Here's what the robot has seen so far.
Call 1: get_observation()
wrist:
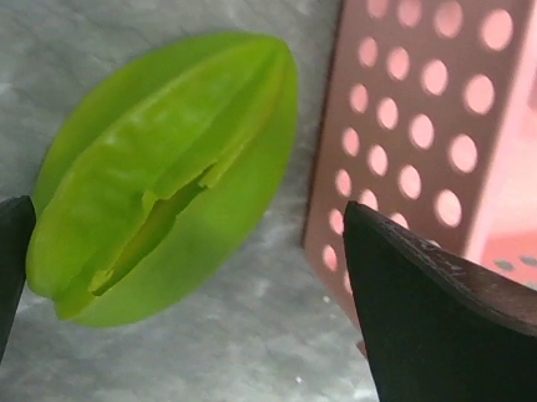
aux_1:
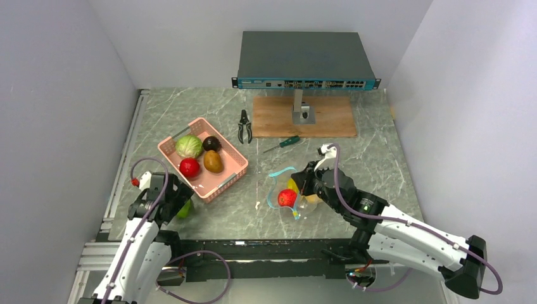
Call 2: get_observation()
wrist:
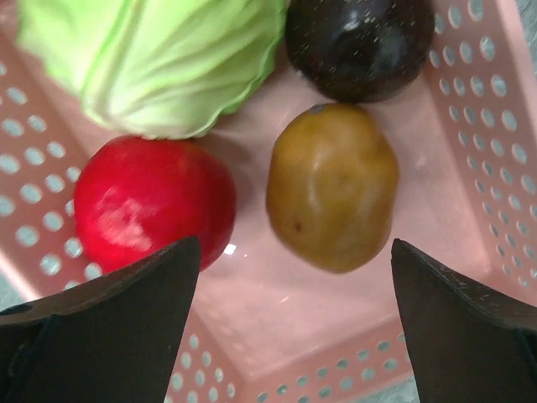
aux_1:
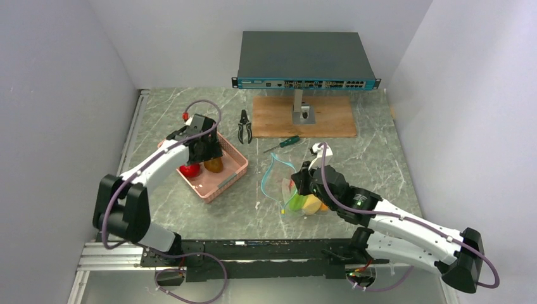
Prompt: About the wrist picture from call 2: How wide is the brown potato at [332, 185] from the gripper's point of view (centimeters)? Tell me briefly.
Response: Edge to edge, the brown potato at [332, 185] spans 6cm.

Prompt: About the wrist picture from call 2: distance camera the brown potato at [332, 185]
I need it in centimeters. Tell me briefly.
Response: In camera coordinates, the brown potato at [332, 185] has a depth of 16cm.

